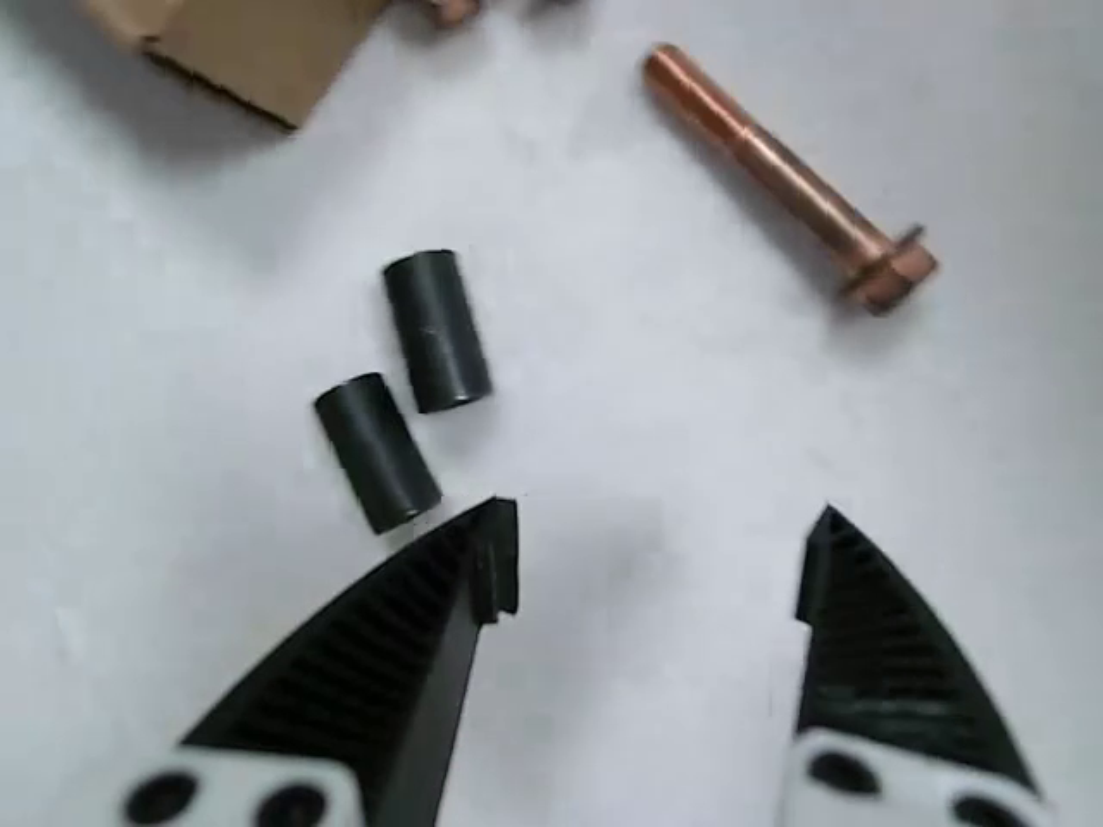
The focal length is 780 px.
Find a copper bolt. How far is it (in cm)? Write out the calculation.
Pixel: (785, 174)
Endpoints: (649, 89), (918, 286)
Size in the image = sqrt((918 - 649)^2 + (286 - 89)^2) = 333 px
Real size ≈ 6.5 cm
Distance = focal length * real size / size in the image = 780 * 6.5 / 333 = 15.2 cm
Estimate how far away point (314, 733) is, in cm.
8.3
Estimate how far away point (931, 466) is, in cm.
15.5
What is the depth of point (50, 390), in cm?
20.3
